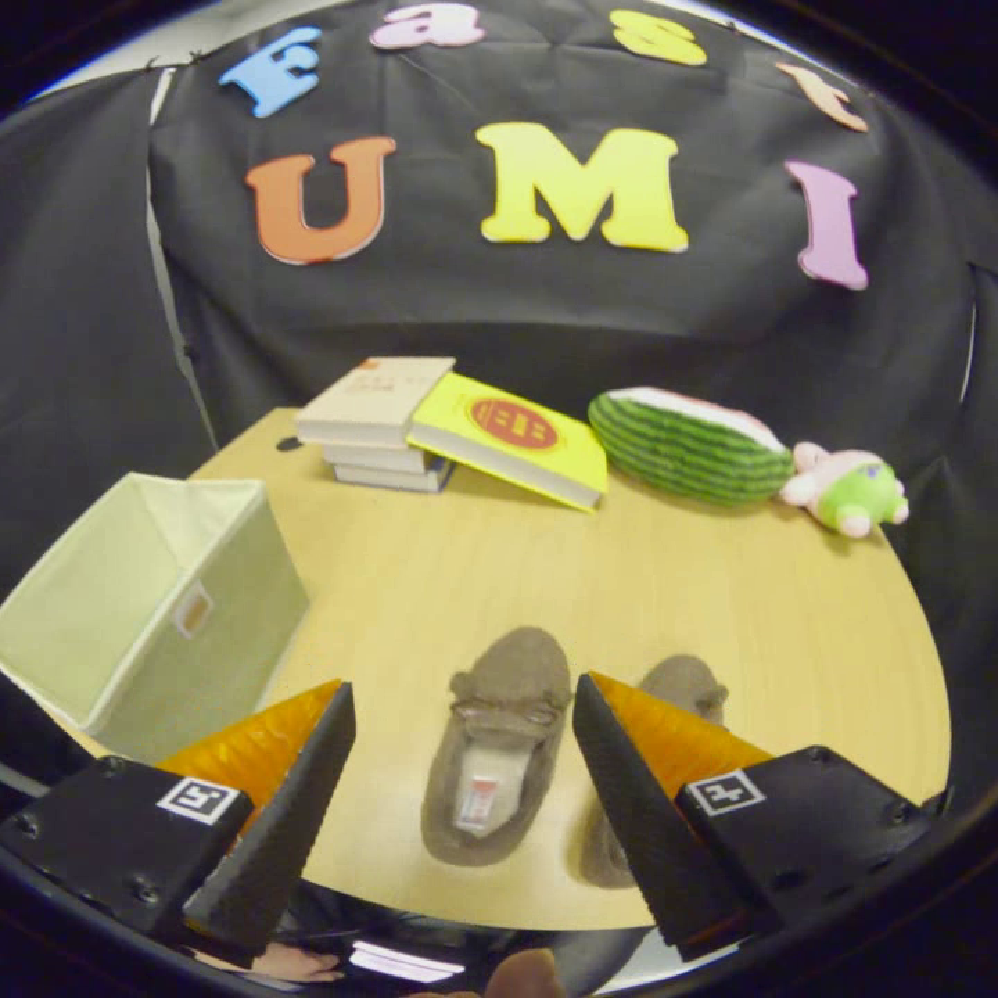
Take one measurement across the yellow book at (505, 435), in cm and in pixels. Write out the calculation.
Real size ≈ 26.9 cm
Opposite edges: (422, 403), (606, 475)
Apparent size = √((606 - 422)² + (475 - 403)²) = 198 px
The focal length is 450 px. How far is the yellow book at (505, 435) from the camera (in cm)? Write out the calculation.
Distance = focal length × real size / apparent size = 450 × 26.9 / 198 = 61.1 cm
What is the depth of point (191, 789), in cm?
6.0
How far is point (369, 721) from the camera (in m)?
0.34
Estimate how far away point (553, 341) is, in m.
0.71
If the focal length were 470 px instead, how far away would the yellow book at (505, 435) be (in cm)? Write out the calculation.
Distance = focal length × real size / apparent size = 470 × 26.9 / 198 = 63.9 cm
